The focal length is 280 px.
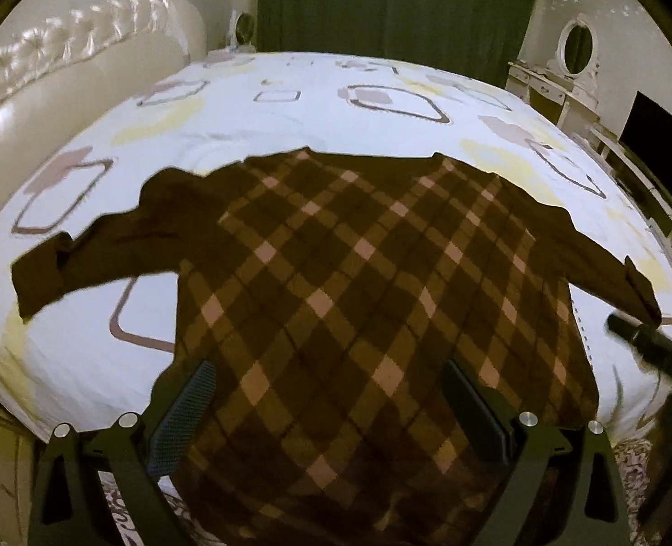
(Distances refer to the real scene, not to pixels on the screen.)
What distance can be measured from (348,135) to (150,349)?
0.390 m

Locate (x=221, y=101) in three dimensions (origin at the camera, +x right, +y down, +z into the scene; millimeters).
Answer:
(-263, -408, 524)

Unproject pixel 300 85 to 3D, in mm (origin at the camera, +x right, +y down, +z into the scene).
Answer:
(-88, -491, 605)

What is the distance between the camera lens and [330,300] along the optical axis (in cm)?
19.4

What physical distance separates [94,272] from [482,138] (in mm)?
679

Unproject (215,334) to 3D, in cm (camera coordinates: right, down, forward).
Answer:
(-8.3, 4.2, 17.6)

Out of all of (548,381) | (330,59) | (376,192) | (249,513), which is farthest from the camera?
(330,59)

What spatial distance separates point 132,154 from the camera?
1.204 ft

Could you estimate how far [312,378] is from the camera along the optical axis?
0.161 m

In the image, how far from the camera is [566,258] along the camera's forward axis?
265mm

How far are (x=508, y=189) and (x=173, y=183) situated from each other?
1.402 ft

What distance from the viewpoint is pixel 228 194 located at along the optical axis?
0.905 ft

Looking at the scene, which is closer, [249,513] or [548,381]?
[249,513]

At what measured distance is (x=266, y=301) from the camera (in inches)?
7.67

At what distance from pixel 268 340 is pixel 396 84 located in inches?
33.28

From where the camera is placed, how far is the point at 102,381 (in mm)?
145

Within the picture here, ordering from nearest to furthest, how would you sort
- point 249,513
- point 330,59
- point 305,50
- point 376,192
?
1. point 249,513
2. point 376,192
3. point 330,59
4. point 305,50

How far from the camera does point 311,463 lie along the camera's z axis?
0.131 metres

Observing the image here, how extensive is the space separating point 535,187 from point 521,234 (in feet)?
0.622

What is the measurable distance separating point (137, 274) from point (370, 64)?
118.9 cm

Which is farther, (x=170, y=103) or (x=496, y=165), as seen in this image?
(x=170, y=103)

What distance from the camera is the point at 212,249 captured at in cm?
22.4
